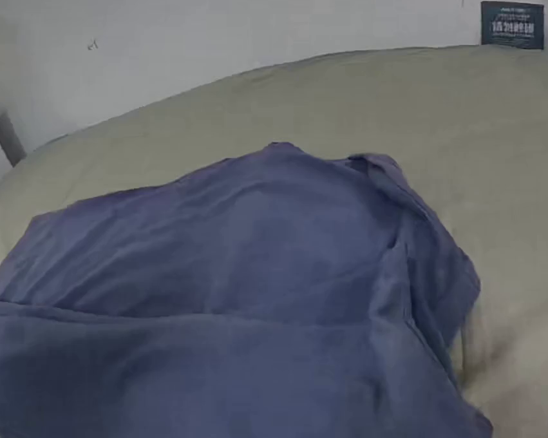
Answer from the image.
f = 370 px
- the spot at column 445, row 92 z-depth: 49.5 cm
- the spot at column 535, row 339 z-depth: 16.3 cm
- the spot at column 509, row 171 z-depth: 29.0 cm
- the spot at column 500, row 11 z-depth: 77.1 cm
- the spot at column 187, row 151 z-depth: 56.6 cm
- the spot at column 252, row 40 z-depth: 102.4 cm
